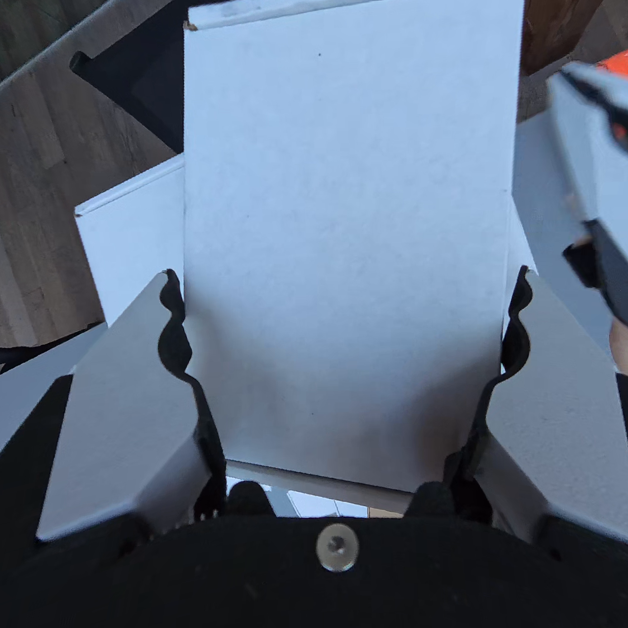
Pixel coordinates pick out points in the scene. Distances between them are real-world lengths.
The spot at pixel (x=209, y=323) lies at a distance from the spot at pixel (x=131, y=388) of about 5 centimeters.
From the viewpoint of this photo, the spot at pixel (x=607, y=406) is 7 centimeters away.
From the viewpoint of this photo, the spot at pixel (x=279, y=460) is 13 centimeters away.
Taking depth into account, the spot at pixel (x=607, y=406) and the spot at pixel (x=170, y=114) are 107 centimeters apart.
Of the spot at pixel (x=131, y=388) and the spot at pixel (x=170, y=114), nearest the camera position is the spot at pixel (x=131, y=388).
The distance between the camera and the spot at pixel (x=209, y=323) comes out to 13 centimeters.
